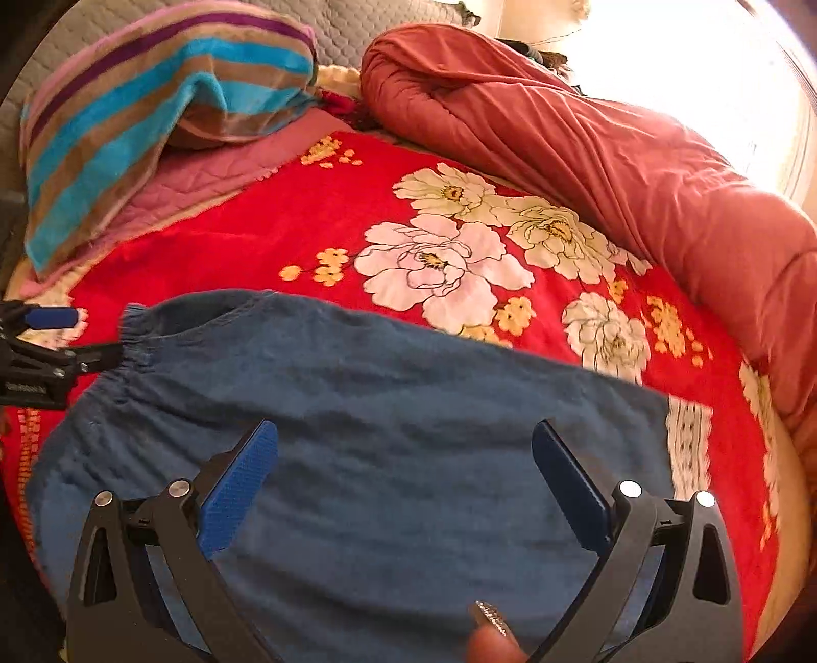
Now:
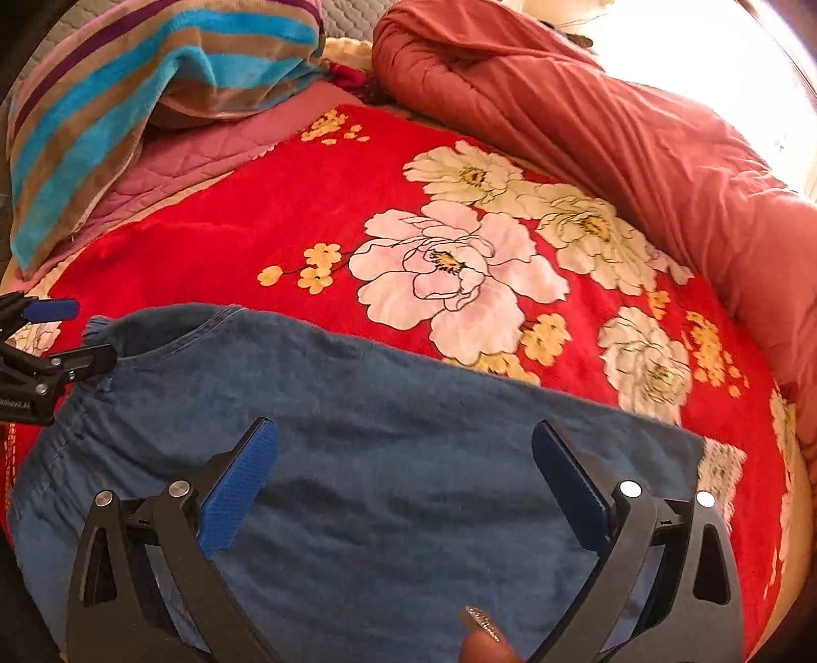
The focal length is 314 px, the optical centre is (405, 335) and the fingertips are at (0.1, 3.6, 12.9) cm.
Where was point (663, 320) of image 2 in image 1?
[622, 303]
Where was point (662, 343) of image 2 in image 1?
[620, 320]
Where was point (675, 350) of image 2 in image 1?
[633, 326]
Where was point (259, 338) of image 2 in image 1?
[293, 312]
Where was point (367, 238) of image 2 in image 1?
[368, 244]
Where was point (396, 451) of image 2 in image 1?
[401, 400]
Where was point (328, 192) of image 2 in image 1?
[330, 208]
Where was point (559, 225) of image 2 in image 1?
[527, 230]
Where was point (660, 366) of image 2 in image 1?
[618, 337]
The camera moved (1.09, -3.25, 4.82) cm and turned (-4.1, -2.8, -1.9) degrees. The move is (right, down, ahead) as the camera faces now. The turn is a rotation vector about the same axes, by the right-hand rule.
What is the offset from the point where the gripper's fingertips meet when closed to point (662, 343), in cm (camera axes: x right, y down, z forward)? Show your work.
Match in image 1: (620, 320)
Lens distortion: too large to triangulate
Estimated depth ≈ 20.3 cm
Right of the camera ≈ 22.1 cm
Down from the camera ≈ 0.7 cm
From the fingertips = (right, down, depth) − fingertips = (22.1, 0.7, 20.3) − (0.1, 3.6, 12.9) = (22.0, -2.9, 7.4) cm
If I closed now, would that point be between the fingertips? no
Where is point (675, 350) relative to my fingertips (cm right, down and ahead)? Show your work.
Match in image 1: (633, 326)
Lens distortion: too large to triangulate
Estimated depth ≈ 20.1 cm
Right of the camera ≈ 23.9 cm
Down from the camera ≈ 1.3 cm
From the fingertips = (right, down, depth) − fingertips = (23.9, 1.3, 20.1) − (0.1, 3.6, 12.9) = (23.8, -2.3, 7.2) cm
If I closed now, would that point be between the fingertips? no
